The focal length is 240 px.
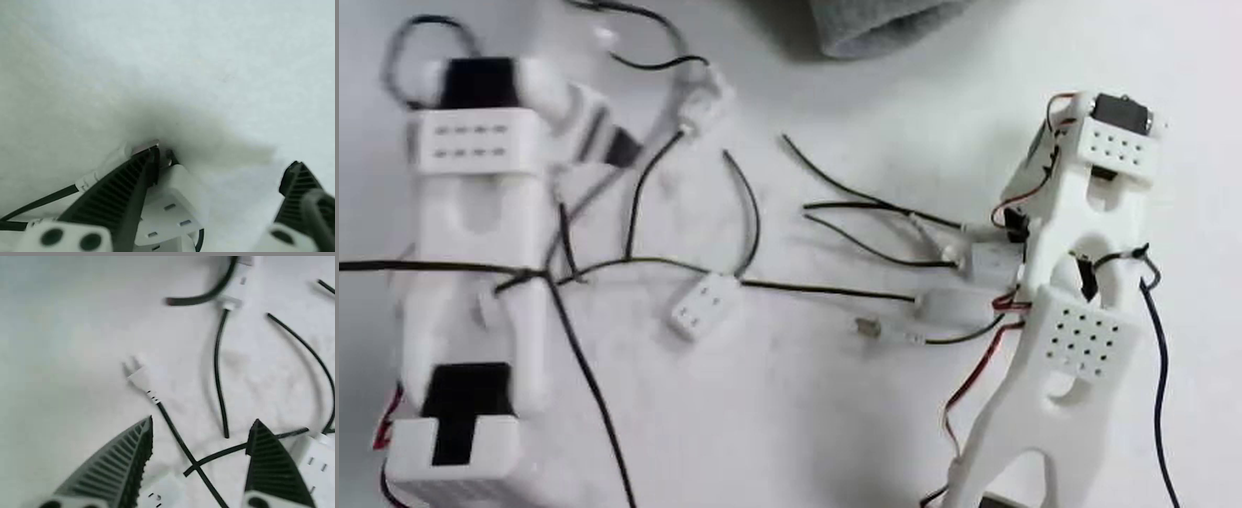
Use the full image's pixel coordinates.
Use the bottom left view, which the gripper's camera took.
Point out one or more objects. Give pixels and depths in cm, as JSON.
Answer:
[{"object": "white two-prong plug", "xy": [139, 377], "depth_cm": 22.5}, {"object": "white outlet socket", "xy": [314, 453], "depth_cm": 21.8}]

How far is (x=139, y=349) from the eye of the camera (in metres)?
0.231

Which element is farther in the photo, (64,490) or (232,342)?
(232,342)

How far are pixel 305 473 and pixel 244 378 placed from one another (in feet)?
0.342

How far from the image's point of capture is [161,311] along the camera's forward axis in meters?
0.226

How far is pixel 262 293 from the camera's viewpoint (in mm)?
215

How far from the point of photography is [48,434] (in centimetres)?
24.8

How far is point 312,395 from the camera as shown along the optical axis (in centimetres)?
21.8

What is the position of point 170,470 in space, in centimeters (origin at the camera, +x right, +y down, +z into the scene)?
(0.6, 8.9, 23.6)

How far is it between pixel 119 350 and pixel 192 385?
3.13 inches

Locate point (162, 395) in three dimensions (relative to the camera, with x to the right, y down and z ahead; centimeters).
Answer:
(-0.1, 1.5, 23.2)

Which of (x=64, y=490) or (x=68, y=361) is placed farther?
(x=68, y=361)

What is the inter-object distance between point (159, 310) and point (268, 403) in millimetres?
136

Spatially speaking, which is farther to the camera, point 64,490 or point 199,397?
point 199,397

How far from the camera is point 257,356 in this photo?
0.218 m

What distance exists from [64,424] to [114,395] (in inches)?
2.41

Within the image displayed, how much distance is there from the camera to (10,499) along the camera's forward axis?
0.262 m

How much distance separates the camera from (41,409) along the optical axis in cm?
24.7
